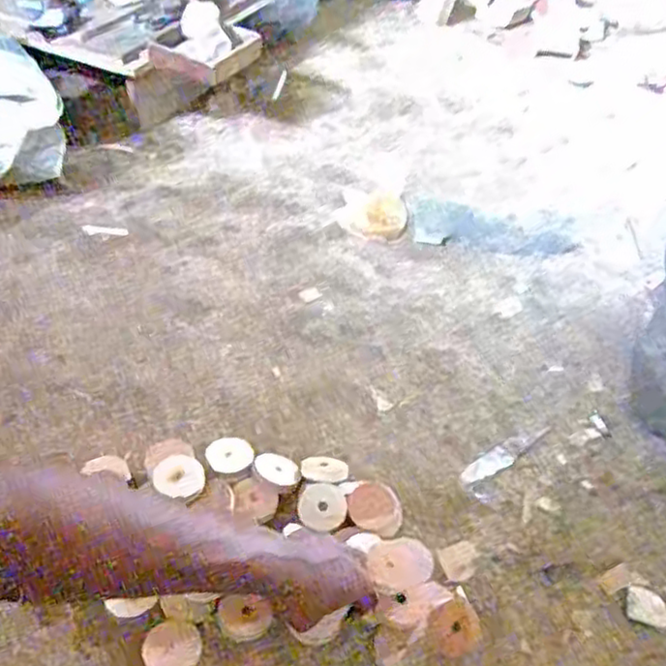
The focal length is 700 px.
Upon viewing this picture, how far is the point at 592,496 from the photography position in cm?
78.4

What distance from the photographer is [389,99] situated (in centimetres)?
152.1

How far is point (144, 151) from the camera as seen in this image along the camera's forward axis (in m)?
1.37

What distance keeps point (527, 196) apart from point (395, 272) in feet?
1.09

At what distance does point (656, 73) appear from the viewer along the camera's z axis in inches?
63.33

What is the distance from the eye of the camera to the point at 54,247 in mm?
1088

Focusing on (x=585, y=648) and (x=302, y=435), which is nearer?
(x=585, y=648)

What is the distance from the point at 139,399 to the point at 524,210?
73.6 cm

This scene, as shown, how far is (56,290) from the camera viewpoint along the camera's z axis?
1023mm

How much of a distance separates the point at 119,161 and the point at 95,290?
40.9cm

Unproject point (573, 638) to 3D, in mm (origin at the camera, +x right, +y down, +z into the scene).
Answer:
(226, 287, 650)

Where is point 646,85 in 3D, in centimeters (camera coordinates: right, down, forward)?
(71.1, -56.1, 162.4)

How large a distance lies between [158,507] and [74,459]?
0.15 metres

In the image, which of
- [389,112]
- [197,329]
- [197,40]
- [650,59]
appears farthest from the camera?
[650,59]

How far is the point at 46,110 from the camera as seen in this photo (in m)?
1.10

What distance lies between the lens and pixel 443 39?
179.3 cm

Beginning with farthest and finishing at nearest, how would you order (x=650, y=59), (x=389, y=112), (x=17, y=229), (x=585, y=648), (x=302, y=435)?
(x=650, y=59) → (x=389, y=112) → (x=17, y=229) → (x=302, y=435) → (x=585, y=648)

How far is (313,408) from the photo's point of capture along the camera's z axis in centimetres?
87.1

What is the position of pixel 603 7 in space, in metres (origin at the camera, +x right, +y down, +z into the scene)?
(0.733, -0.882, 1.945)

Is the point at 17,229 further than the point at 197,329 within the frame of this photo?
Yes

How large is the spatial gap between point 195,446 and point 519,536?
0.37 meters

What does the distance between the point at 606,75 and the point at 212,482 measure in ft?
4.85
